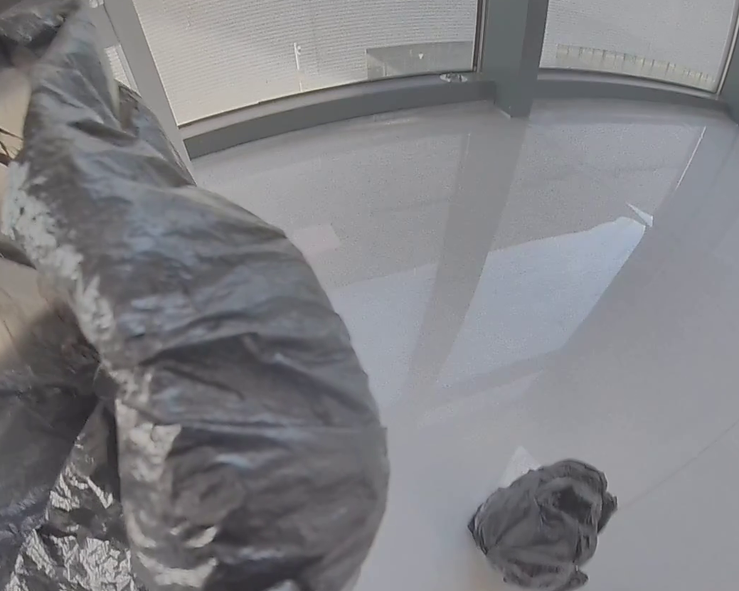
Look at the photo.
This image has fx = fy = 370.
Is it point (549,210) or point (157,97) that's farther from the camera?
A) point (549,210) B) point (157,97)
A
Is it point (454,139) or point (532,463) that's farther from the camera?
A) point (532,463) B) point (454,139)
B
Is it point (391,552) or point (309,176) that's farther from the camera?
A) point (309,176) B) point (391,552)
A
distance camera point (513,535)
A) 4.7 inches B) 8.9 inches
B
